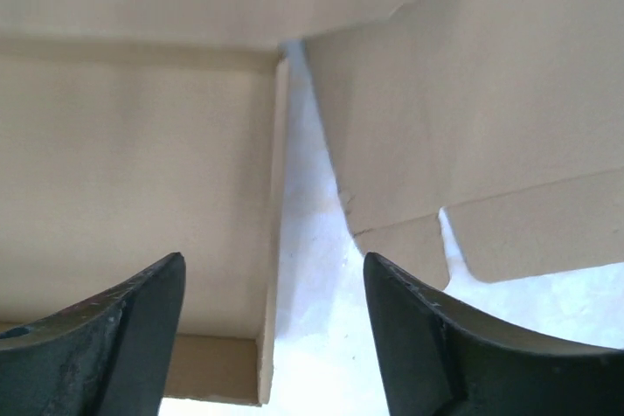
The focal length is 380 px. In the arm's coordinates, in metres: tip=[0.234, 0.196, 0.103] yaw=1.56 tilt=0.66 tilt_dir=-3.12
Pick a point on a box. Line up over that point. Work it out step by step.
Box: pixel (100, 121)
Going straight down, the gripper lands at: (279, 210)
Error right in the picture: about -0.111 m
Error up in the picture: about 0.055 m
Picture right, in the arm's axes = (cos(yaw), sin(yaw)) = (cos(1.56), sin(1.56)) = (0.011, 1.000)
Picture up, in the arm's axes = (-sin(yaw), cos(yaw)) = (-1.000, 0.011)
Move = error right * picture right + error up * picture up = -0.111 * (0.011, 1.000) + 0.055 * (-1.000, 0.011) = (-0.056, -0.110) m
New position = tip + move = (0.234, 0.196) + (-0.056, -0.110) = (0.178, 0.086) m
Length of the move = sqrt((-0.056)^2 + (-0.110)^2) = 0.123 m
Lined up to begin with (within 0.02 m)? 0.123 >= 0.02, so no
